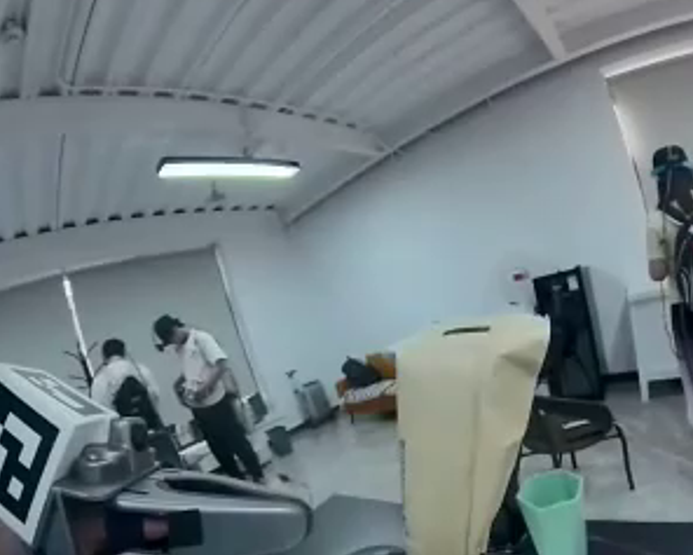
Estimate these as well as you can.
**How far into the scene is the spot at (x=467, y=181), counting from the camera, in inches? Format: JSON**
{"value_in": 127.8}

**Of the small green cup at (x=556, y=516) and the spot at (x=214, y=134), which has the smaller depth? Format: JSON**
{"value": "small green cup at (x=556, y=516)"}

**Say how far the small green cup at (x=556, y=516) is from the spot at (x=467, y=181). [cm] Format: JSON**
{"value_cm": 335.2}

